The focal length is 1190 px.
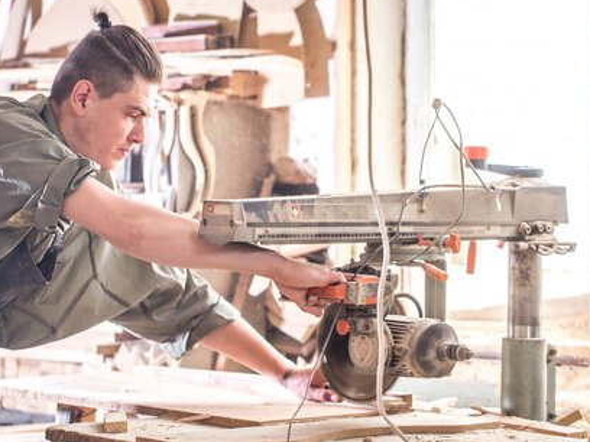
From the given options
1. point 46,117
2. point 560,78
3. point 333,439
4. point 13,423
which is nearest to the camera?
point 333,439

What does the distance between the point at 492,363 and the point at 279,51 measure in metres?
1.32

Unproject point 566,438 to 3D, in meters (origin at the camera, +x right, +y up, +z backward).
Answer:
(0.53, -0.42, -2.29)

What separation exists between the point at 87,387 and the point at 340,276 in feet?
2.98

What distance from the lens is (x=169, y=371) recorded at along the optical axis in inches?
129

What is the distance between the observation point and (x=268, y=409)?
2.59m

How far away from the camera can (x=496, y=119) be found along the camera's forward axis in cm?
385

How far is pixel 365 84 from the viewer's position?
4007mm

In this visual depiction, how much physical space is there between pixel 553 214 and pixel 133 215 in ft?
3.12

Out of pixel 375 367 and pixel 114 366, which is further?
pixel 114 366

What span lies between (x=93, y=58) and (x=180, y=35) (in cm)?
156

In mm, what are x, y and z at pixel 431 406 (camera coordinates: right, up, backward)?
(326, -443, -2823)

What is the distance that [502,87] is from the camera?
151 inches

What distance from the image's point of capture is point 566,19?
367cm

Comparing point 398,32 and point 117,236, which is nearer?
point 117,236

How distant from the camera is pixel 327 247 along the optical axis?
4.04 meters

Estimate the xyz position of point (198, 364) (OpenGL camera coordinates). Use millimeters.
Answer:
(-339, -508, -4182)

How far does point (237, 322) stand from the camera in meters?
3.04

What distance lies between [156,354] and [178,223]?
192cm

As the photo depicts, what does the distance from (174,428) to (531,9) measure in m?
2.05

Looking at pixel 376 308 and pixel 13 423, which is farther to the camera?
pixel 13 423

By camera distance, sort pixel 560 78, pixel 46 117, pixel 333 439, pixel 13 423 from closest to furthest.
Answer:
1. pixel 333 439
2. pixel 46 117
3. pixel 560 78
4. pixel 13 423

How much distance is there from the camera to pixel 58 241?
278cm
